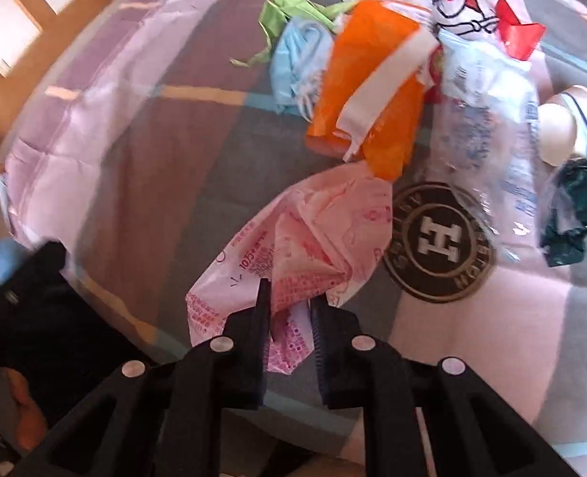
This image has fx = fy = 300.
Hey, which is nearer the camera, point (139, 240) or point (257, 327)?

point (257, 327)

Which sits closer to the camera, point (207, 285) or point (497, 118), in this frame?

point (207, 285)

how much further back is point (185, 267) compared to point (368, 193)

6.9 centimeters

